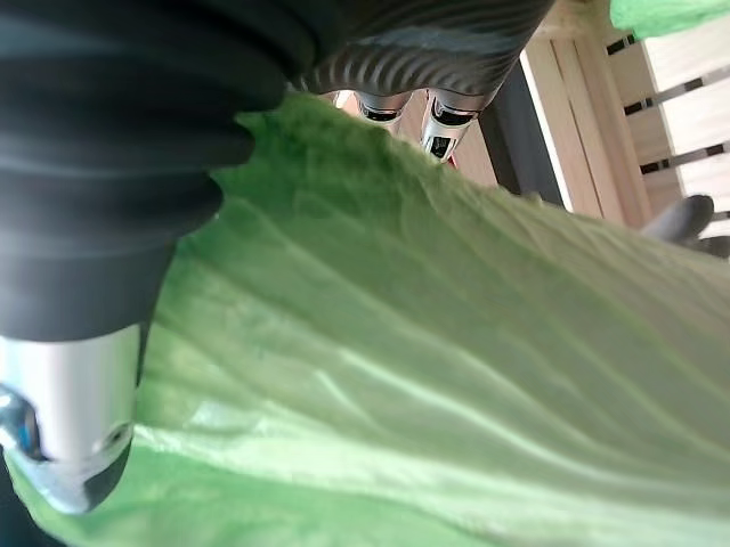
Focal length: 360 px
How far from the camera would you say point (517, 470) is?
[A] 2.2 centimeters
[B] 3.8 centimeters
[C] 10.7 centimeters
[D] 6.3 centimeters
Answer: C
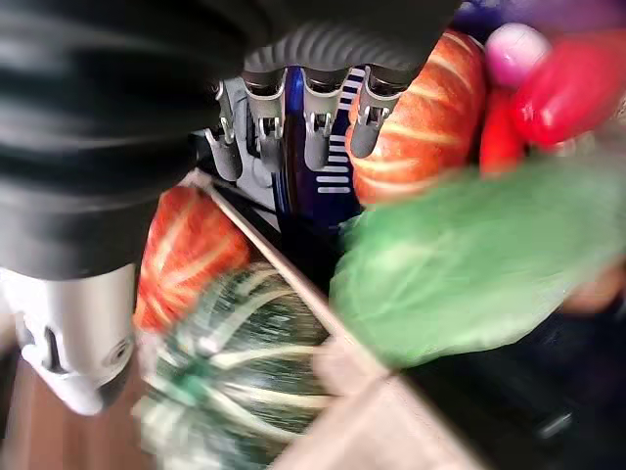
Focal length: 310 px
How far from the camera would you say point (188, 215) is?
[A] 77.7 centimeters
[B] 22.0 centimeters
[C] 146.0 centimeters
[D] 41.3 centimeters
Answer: D
